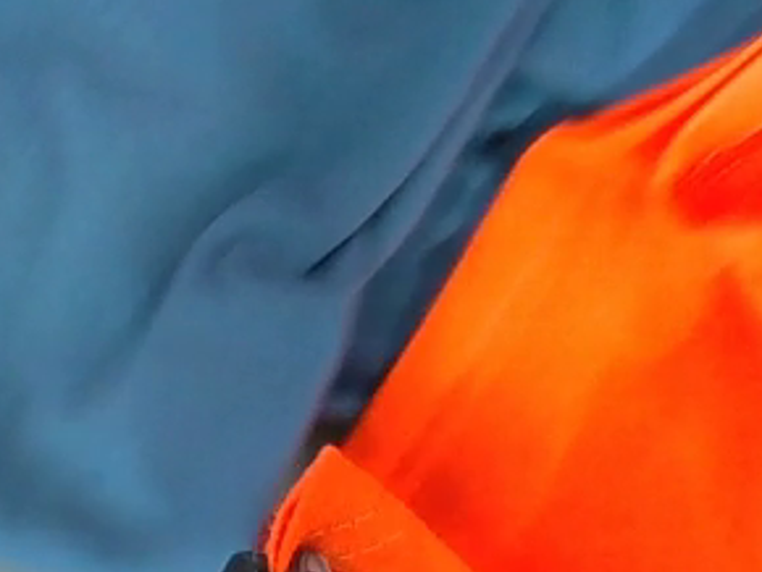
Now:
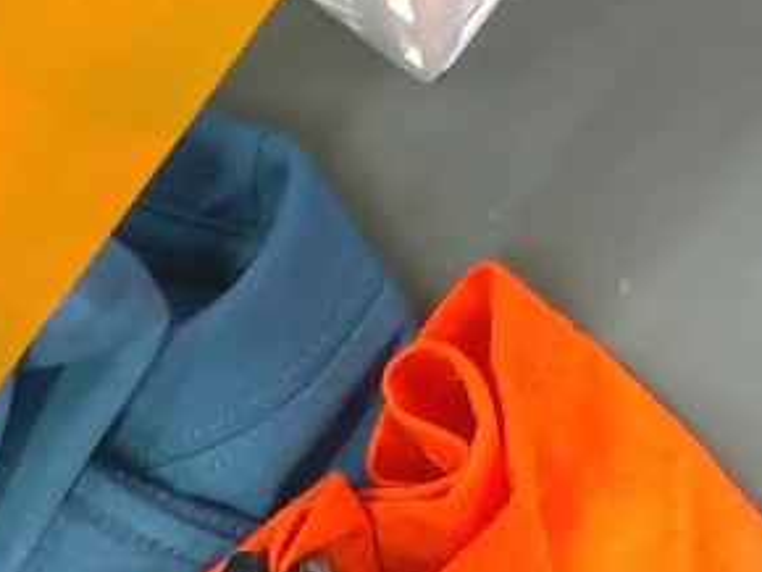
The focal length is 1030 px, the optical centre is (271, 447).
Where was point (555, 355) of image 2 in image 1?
out of view
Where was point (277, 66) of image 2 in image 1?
out of view
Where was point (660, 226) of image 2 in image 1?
out of view
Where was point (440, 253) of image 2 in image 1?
out of view
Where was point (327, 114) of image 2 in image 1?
out of view
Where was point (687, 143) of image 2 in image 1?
out of view
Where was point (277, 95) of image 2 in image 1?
out of view
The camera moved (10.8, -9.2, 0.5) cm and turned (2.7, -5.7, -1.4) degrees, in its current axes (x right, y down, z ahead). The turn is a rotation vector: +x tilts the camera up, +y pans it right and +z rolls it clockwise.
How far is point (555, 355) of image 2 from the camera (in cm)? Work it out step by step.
Match in image 1: out of view, so can't triangulate
Depth by eye ≈ 15.2 cm
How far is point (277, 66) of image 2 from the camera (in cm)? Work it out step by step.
Match in image 1: out of view, so can't triangulate
Depth by eye ≈ 15.7 cm
